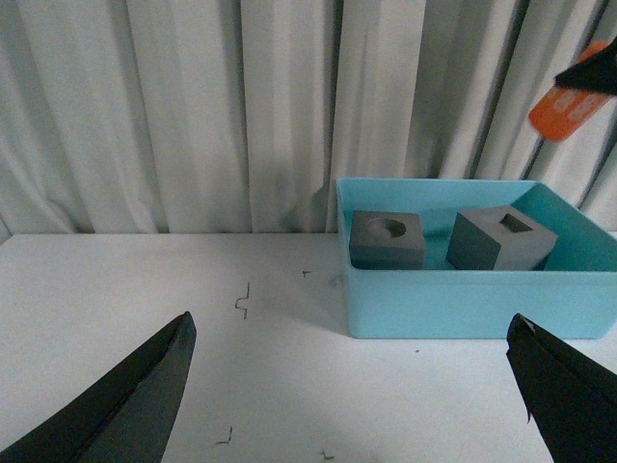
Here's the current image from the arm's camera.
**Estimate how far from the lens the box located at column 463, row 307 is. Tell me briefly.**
In camera coordinates, the box located at column 463, row 307 has a depth of 0.406 m.

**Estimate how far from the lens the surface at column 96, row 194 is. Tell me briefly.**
In camera coordinates, the surface at column 96, row 194 has a depth of 0.564 m.

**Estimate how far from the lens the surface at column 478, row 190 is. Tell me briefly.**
In camera coordinates, the surface at column 478, row 190 has a depth of 0.566 m.

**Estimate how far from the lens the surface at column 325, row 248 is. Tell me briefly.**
In camera coordinates, the surface at column 325, row 248 has a depth of 0.598 m.

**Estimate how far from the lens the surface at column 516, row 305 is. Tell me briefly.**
In camera coordinates, the surface at column 516, row 305 has a depth of 0.404 m.

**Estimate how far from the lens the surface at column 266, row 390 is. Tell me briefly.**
In camera coordinates, the surface at column 266, row 390 has a depth of 0.382 m.

